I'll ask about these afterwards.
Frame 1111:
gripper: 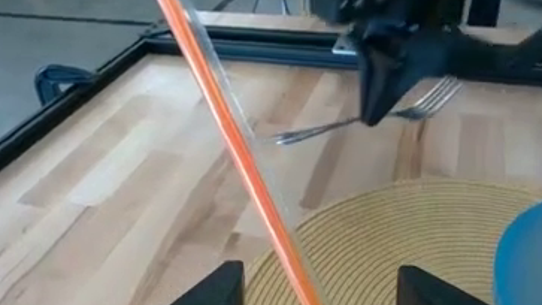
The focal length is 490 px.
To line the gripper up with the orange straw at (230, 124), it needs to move 0.032 m left.
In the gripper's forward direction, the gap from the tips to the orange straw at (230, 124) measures 0.105 m.
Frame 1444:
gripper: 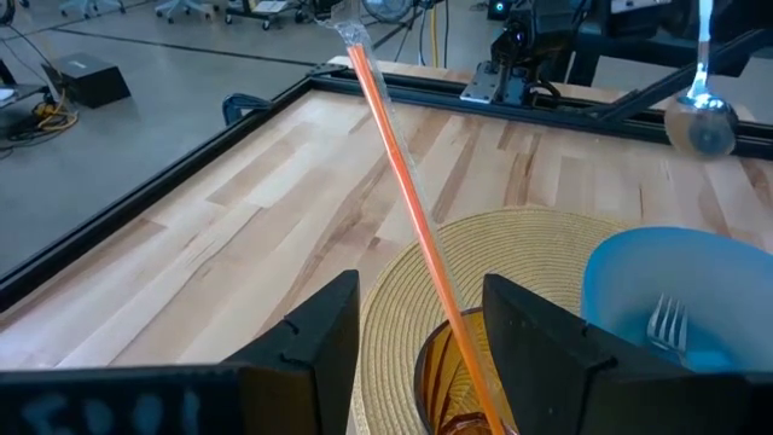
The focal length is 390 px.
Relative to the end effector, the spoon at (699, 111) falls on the right.
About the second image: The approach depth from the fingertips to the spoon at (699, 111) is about 0.197 m.
